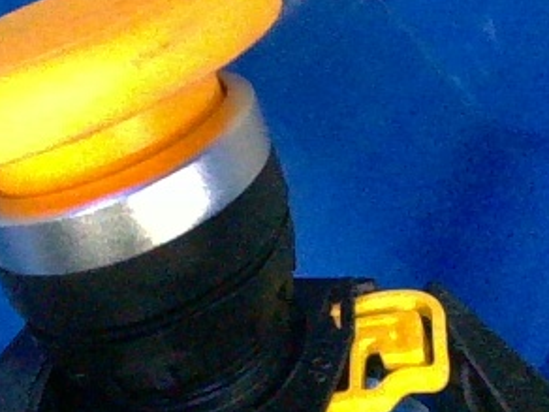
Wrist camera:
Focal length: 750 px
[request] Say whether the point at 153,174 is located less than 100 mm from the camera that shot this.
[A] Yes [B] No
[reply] A
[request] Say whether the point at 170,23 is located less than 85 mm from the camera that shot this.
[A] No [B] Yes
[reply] B
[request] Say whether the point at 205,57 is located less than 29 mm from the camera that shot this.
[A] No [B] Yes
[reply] A
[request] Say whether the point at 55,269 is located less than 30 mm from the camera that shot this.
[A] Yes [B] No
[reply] B
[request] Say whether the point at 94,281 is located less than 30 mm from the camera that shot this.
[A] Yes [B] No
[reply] B
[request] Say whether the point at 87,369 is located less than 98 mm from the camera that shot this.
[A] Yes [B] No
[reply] A
